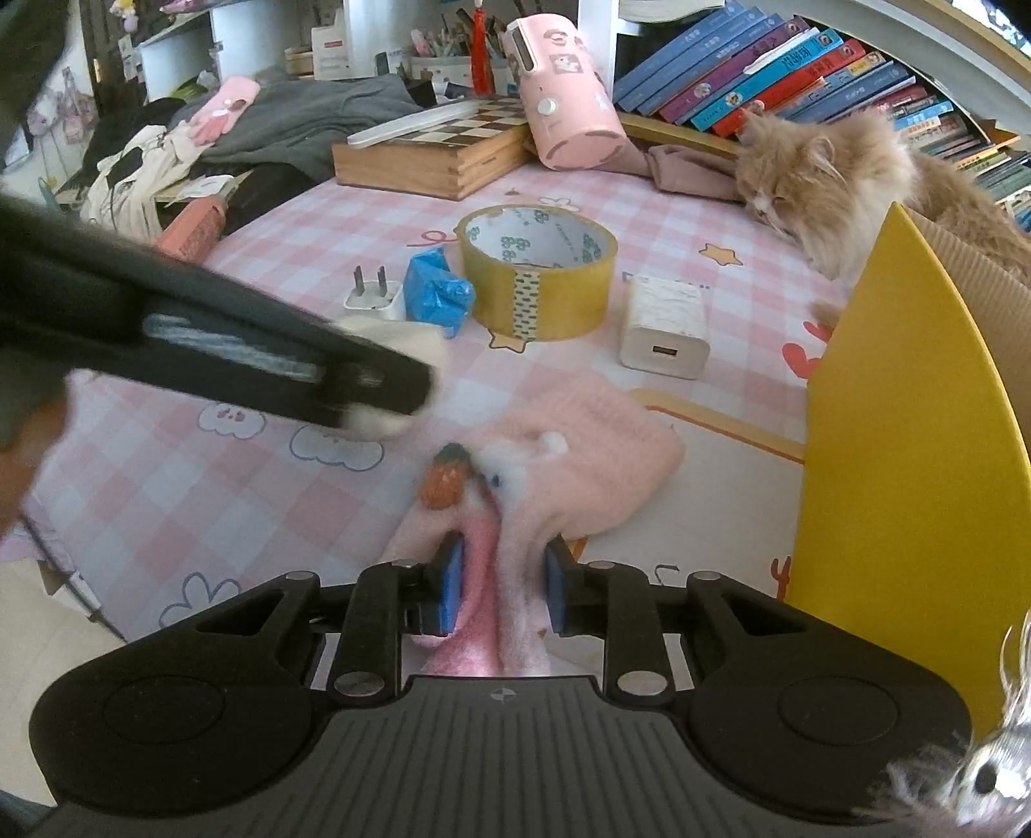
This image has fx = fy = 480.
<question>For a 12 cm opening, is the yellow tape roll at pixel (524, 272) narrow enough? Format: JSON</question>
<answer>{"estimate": true}</answer>
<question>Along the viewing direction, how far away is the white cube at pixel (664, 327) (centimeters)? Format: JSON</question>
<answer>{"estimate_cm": 21.4}</answer>
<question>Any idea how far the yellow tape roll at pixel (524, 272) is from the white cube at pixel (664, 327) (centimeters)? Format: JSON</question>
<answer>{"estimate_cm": 7.0}</answer>
